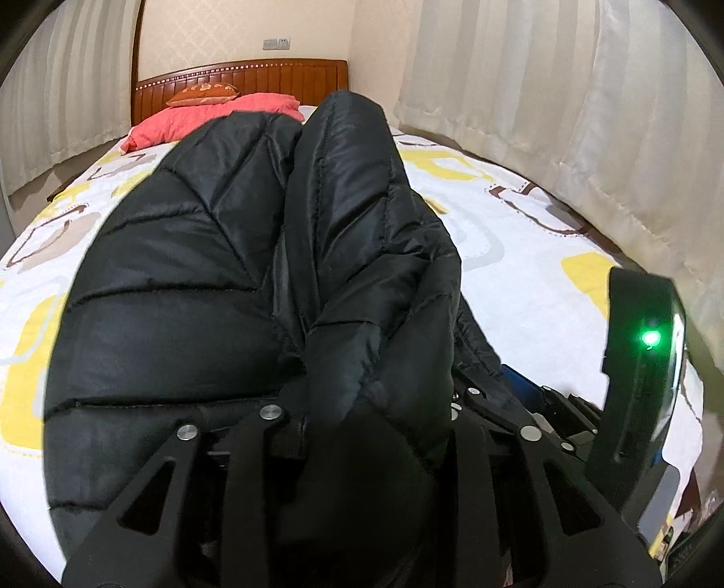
Input: Taking the point at x=152, y=297 as the reference, how far behind it is the point at x=459, y=161 in depth?
Output: 57.2cm
Input: Measure how far the point at x=316, y=463 and the point at x=312, y=290 are from each other.
Output: 8.6cm
Input: how far away is the point at x=312, y=290 from the camera in this shot
Output: 13.4cm
Input: How far away from the viewer does the point at x=471, y=448 sit?
Output: 6.2cm
